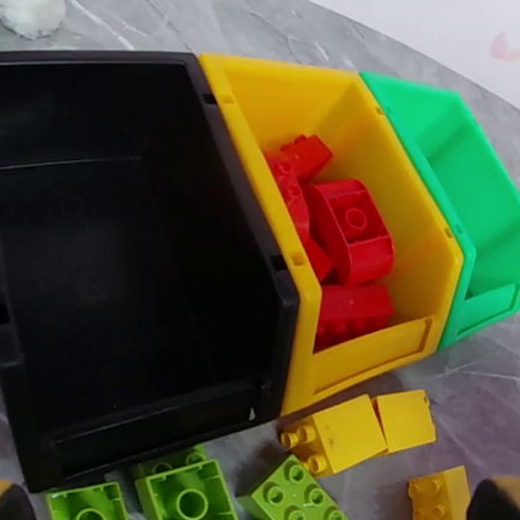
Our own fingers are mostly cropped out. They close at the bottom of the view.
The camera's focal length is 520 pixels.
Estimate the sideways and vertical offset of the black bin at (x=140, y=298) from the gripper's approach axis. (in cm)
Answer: 5.9 centimeters left / 5.1 centimeters down
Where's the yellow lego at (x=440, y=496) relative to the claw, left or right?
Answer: right
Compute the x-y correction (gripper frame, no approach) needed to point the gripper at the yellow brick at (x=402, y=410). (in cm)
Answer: 8.0 centimeters right / 11.0 centimeters down
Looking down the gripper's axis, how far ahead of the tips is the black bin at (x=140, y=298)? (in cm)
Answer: ~16.3 centimeters
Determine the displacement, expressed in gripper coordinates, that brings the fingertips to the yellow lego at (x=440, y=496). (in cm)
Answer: 10.6 centimeters right / 15.5 centimeters down / 10.8 centimeters forward
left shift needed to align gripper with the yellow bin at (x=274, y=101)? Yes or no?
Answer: no
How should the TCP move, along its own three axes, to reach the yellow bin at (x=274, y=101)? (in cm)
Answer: 1.2 centimeters right / 3.2 centimeters up / 24.9 centimeters forward
